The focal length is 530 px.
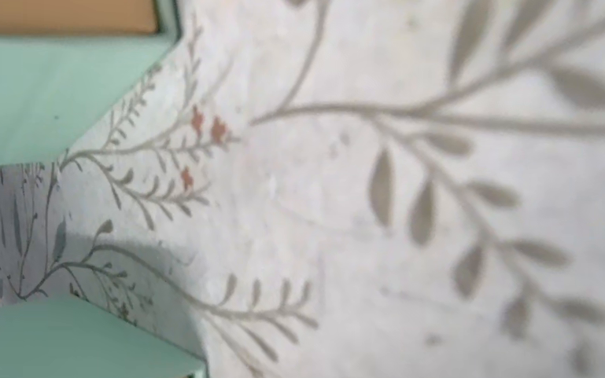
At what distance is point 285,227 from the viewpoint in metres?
0.07

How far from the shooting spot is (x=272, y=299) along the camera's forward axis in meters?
0.07

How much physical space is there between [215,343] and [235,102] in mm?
38

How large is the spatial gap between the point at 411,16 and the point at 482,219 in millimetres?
18

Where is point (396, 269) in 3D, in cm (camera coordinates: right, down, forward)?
(0.9, 0.8, 5.6)

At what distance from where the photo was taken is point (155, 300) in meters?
0.11

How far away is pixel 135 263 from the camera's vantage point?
113mm

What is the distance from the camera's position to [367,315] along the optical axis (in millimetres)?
60

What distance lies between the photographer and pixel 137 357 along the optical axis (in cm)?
9.7

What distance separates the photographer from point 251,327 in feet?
0.26

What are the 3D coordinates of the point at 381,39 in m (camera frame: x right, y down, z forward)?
(0.007, -0.013, 0.056)

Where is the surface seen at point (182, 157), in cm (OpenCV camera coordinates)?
(-2.1, -0.5, 9.0)

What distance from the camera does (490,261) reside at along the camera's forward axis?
0.159 feet

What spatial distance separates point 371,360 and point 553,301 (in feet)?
0.07

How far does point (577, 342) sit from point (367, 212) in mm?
23

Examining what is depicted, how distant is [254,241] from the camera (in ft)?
0.25

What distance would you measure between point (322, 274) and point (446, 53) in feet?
0.09

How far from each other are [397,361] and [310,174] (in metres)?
0.02
